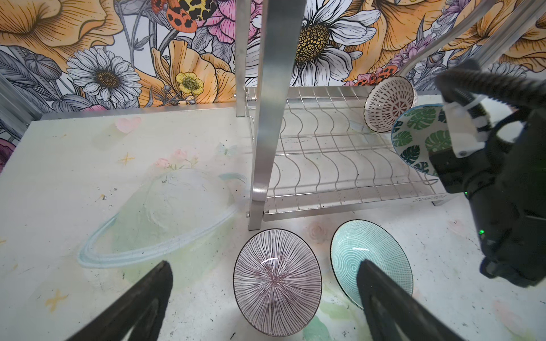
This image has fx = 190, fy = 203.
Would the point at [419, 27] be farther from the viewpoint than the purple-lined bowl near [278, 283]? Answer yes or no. yes
